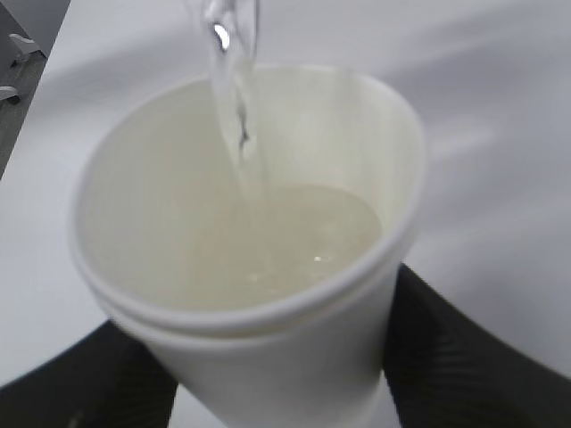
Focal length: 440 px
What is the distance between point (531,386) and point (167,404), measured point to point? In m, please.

0.074 meters

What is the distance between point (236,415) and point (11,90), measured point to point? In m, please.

2.819 meters

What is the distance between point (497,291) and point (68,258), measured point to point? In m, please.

0.253 meters

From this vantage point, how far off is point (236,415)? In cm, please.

10.2 centimeters

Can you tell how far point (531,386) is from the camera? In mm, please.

67 millimeters

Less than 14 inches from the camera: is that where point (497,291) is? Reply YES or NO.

YES

